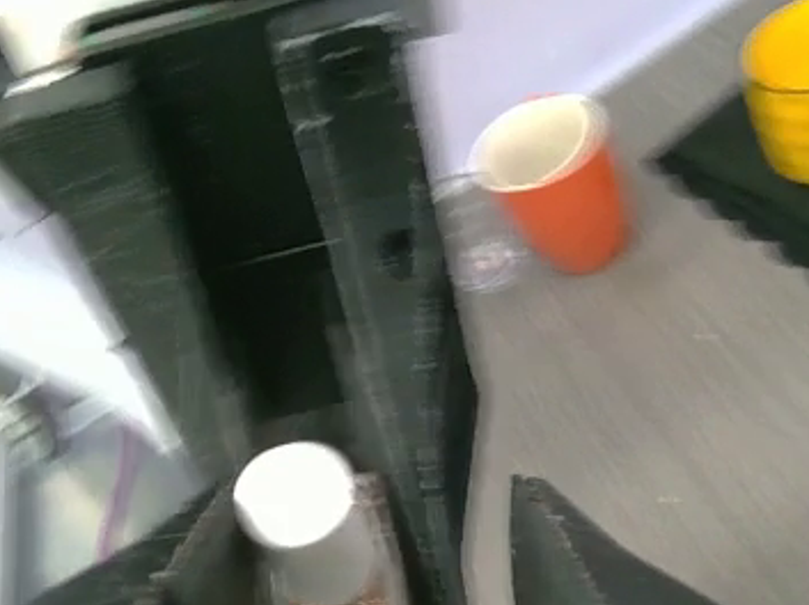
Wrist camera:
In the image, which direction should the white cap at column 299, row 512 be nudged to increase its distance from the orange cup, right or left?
Left

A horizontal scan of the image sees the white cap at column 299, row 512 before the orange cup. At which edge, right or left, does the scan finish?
Right

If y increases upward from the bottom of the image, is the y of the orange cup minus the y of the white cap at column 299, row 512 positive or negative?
Positive

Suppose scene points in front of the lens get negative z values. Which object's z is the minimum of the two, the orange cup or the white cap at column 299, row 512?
The orange cup

